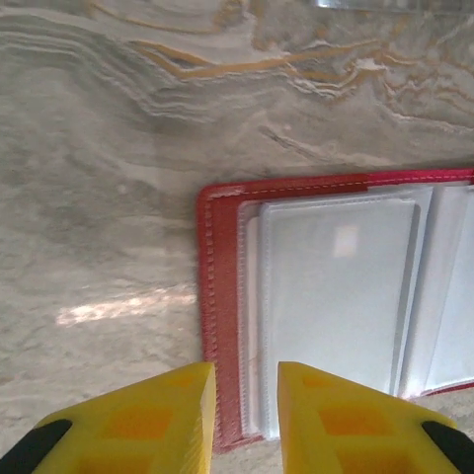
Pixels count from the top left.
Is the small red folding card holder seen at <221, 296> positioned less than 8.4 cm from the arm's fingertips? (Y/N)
Y
